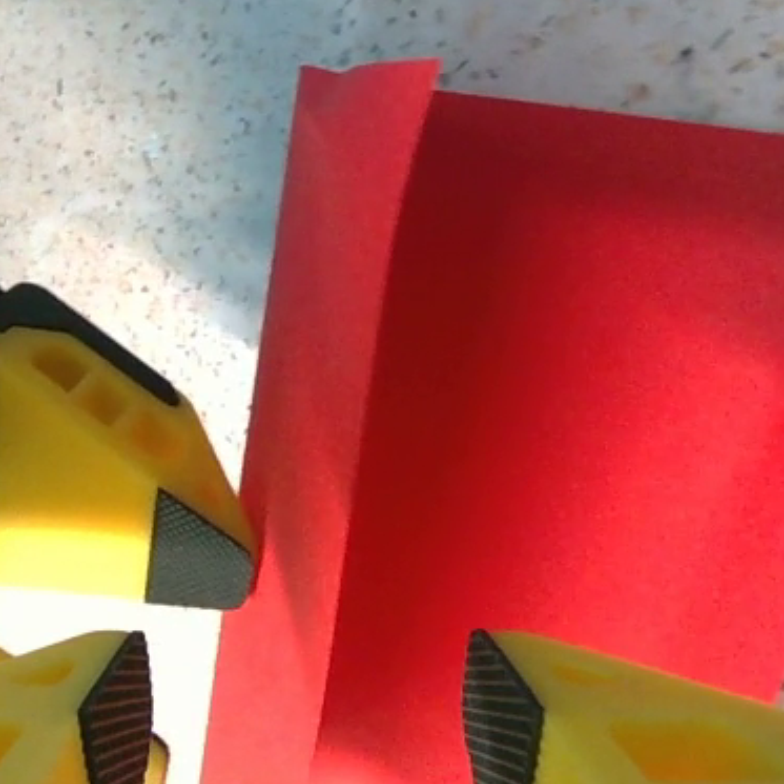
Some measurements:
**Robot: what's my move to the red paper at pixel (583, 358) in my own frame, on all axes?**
right 1.9 inches, then up 0.5 inches, then forward 2.3 inches

